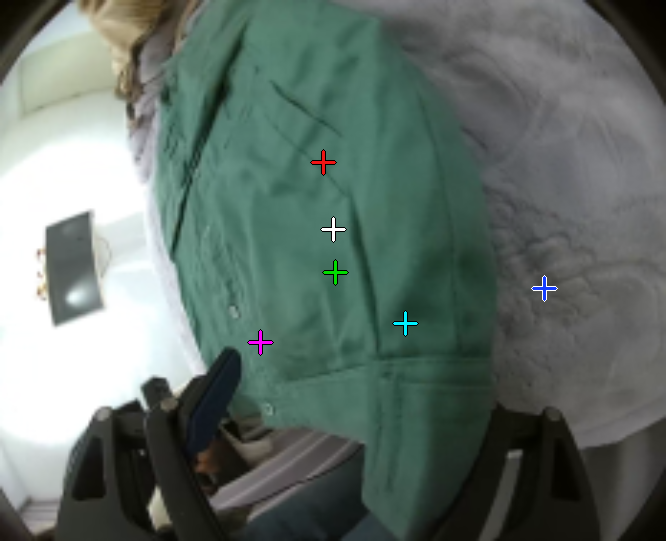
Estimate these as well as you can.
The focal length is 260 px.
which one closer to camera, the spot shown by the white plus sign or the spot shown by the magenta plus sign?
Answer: spot shown by the white plus sign
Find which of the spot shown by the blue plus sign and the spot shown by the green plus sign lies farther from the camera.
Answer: spot shown by the green plus sign
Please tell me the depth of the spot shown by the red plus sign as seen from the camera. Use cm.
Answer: 12.2
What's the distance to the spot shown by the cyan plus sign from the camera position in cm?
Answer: 9.3
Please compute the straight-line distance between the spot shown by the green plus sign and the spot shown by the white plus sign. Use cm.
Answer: 2.2
